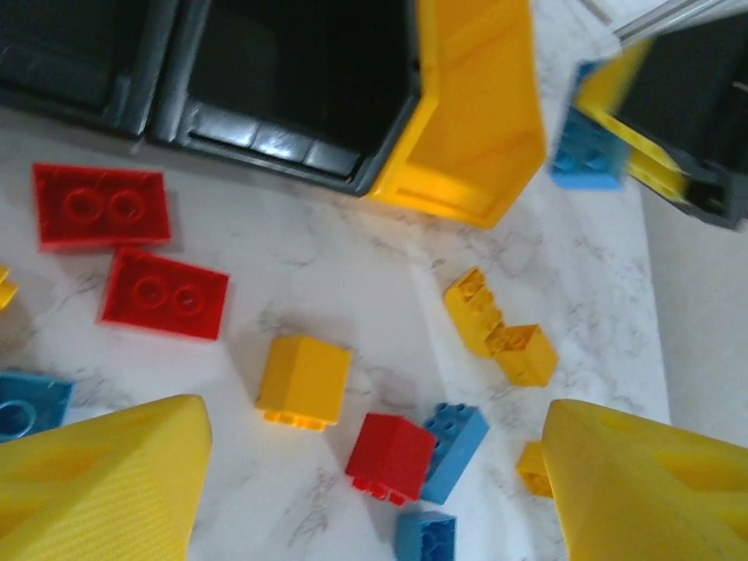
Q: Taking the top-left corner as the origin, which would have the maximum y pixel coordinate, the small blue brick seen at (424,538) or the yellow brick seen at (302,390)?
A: the small blue brick
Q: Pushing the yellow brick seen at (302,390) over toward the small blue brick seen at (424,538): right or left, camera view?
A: right
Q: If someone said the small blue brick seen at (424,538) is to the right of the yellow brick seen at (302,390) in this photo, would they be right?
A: yes
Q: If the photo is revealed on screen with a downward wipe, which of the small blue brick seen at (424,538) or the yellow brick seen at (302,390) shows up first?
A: the yellow brick
